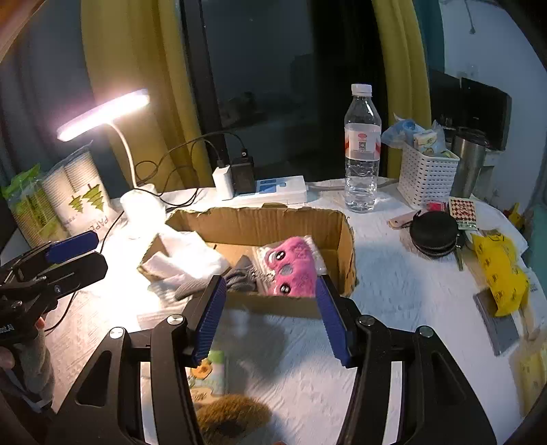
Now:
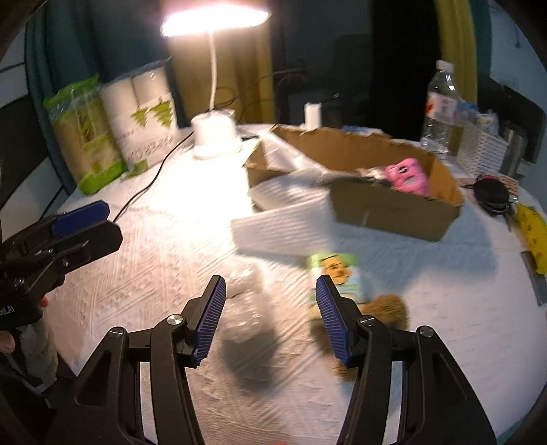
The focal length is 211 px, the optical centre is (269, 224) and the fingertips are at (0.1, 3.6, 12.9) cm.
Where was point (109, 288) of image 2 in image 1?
[72, 359]
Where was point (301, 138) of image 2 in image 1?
[199, 219]
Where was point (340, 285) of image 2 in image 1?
[201, 380]
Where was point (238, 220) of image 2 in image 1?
[140, 315]
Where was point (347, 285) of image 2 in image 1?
[207, 380]
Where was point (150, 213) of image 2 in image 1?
[93, 297]
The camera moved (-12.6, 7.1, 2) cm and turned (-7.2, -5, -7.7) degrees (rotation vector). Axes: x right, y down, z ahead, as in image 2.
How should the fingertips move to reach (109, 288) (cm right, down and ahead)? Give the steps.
Same point in image 1: (72, 359)
Lens distortion: too large to triangulate
Depth by eye ≈ 19.3 cm
Right of the camera ≈ -19.4 cm
Down from the camera ≈ 7.7 cm
Offset = (right, down, depth) - fingertips = (-19.4, 7.7, 19.3) - (0.1, 3.6, 12.9) = (-19.5, 4.1, 6.4) cm
Would closing now pinch that exact spot? no
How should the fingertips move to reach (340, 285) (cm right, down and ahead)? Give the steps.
Same point in image 1: (201, 380)
Lens distortion: too large to triangulate
Depth by eye ≈ 15.9 cm
Right of the camera ≈ 5.7 cm
Down from the camera ≈ 5.0 cm
Offset = (right, down, depth) - fingertips = (5.7, 5.0, 15.9) - (0.1, 3.6, 12.9) = (5.6, 1.4, 3.0) cm
Would closing now pinch that exact spot? no
